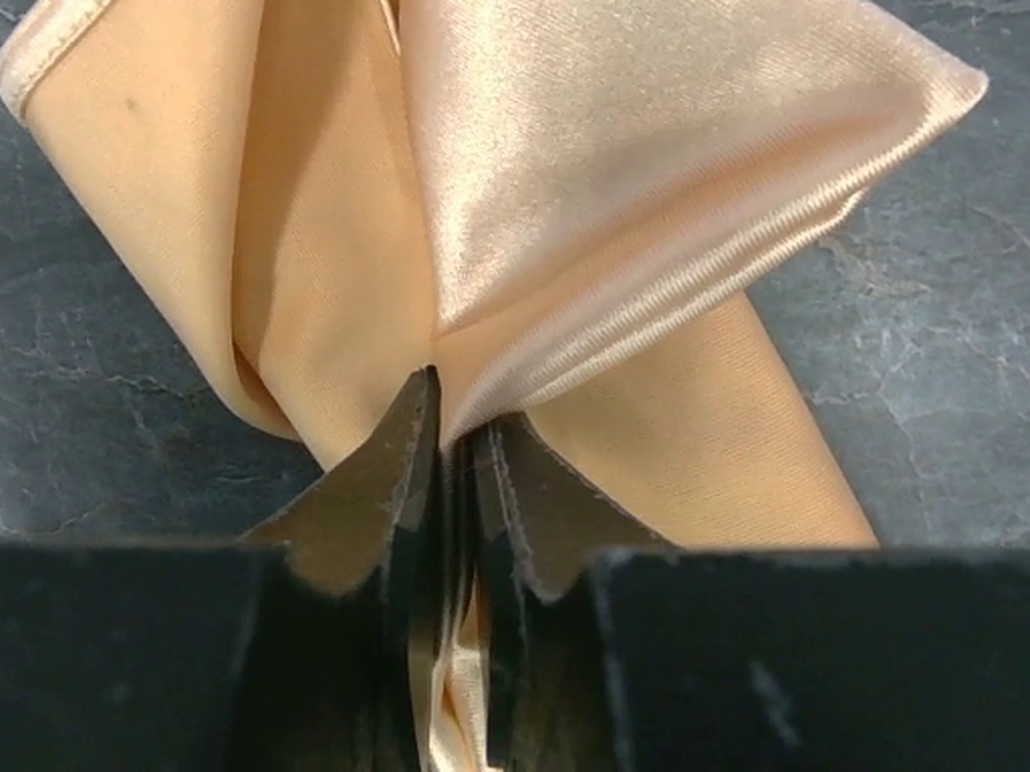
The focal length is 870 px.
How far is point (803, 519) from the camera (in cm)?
14.1
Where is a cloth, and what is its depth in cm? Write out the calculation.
Pixel: (448, 101)
Edge pixels: (19, 29), (825, 230)
Size in pixels = √((825 − 19)² + (230 − 29)²) = 831 px
Physical size ≈ 13.3 cm
Depth = focal length × physical size ÷ size in pixels = 870 × 13.3 ÷ 831 = 13.9 cm
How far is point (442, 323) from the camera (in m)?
0.14
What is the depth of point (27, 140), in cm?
16.8
